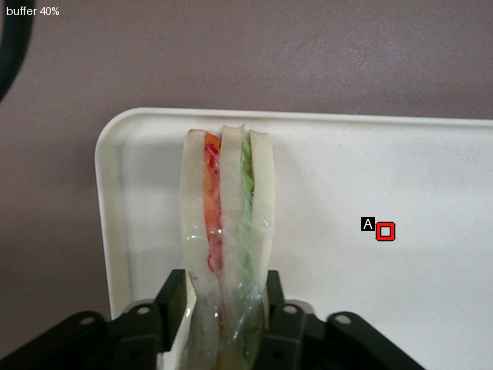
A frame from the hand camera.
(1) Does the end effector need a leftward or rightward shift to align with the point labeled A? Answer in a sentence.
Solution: Pretty sure it's right.
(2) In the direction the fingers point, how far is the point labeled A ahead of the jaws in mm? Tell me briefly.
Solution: Approximately 35 millimetres.
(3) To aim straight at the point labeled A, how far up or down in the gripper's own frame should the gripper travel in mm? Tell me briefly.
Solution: Estimate: 19 millimetres up.
